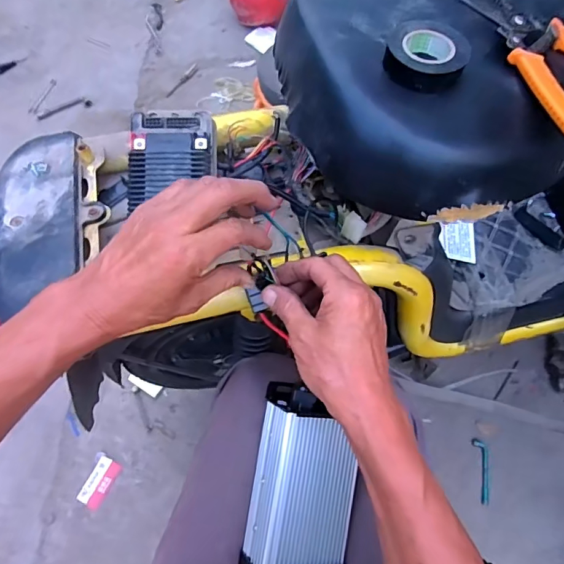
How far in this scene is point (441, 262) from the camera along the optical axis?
19.76 inches

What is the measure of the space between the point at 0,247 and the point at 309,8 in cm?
36.6

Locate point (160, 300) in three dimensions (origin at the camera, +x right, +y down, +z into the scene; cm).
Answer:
(-9.0, 1.3, 33.1)

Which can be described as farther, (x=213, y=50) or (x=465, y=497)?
(x=213, y=50)

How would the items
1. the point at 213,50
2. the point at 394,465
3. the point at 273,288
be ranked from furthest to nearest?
the point at 213,50 → the point at 273,288 → the point at 394,465

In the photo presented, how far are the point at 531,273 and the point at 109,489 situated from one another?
2.776ft

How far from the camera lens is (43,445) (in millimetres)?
908

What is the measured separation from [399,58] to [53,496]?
37.38 inches

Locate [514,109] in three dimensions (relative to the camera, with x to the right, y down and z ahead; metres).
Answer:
(0.175, -0.130, 0.339)

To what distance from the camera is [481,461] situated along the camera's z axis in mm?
848

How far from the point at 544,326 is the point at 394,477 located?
50.3 cm

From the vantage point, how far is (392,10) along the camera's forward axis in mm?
382

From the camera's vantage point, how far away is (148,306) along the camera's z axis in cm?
33.4

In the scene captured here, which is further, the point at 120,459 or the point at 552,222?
the point at 120,459

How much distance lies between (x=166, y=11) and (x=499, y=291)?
1541 millimetres

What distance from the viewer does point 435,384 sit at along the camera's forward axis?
91.5 centimetres

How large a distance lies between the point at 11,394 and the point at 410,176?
32.1 centimetres

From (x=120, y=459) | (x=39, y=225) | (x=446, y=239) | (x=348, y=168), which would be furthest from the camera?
(x=120, y=459)

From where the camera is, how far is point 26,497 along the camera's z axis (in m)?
0.864

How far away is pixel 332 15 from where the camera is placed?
0.383 meters

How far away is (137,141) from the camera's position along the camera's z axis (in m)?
0.480

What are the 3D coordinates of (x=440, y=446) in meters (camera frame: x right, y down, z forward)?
(0.302, 0.313, 0.856)

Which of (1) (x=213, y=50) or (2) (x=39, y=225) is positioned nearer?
(2) (x=39, y=225)
